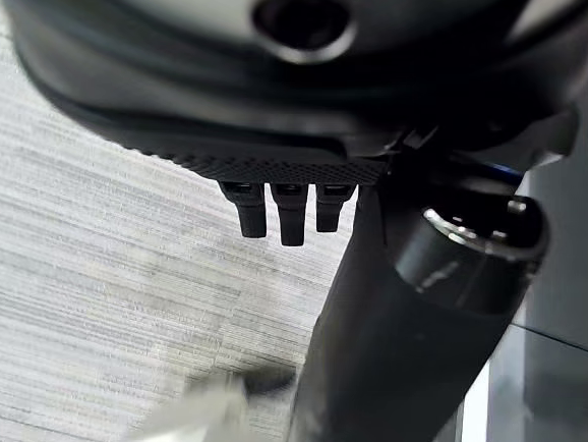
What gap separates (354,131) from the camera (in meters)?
0.06

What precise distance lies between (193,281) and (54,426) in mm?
309

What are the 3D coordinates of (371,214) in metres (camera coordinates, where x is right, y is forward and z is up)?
(0.021, 0.080, 0.002)

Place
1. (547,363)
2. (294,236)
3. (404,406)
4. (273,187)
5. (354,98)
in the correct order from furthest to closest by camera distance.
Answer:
(547,363) → (294,236) → (273,187) → (404,406) → (354,98)

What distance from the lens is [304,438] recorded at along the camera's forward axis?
4.06 inches

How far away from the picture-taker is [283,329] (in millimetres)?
636

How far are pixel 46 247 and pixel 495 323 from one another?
0.72 metres

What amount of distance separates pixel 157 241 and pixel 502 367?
2.300 ft

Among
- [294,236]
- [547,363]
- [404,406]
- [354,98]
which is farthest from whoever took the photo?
[547,363]

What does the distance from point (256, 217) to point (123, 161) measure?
24.16 inches

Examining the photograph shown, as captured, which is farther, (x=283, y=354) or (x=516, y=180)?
(x=283, y=354)

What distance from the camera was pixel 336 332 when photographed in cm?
9.2

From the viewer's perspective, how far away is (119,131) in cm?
7.0

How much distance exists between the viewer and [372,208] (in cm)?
8.0

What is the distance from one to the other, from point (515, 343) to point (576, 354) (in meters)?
0.16

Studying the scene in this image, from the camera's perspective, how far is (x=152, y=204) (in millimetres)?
657

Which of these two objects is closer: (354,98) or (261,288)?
(354,98)

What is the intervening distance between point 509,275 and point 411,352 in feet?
0.10

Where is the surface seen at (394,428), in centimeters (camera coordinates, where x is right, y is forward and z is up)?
(3.0, 8.6, -6.2)

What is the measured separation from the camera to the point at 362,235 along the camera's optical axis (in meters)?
0.08

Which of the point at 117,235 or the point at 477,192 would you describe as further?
the point at 117,235

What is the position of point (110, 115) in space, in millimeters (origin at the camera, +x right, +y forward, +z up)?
(-36, 66, 21)

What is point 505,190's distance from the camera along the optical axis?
0.07 m
